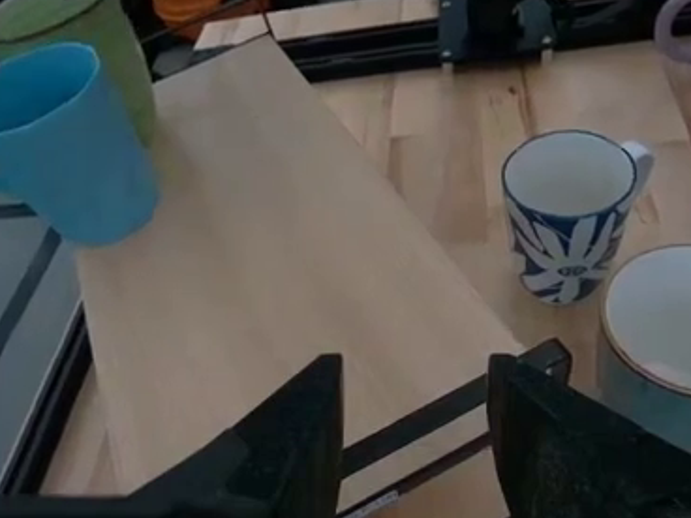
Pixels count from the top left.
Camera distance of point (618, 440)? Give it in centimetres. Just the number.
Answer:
7.0
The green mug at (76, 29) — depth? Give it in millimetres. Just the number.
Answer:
389
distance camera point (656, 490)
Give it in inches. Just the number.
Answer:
2.3
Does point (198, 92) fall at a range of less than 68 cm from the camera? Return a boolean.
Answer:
True
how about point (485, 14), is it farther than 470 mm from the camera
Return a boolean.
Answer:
True
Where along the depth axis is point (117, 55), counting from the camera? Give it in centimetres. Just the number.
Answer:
41.2
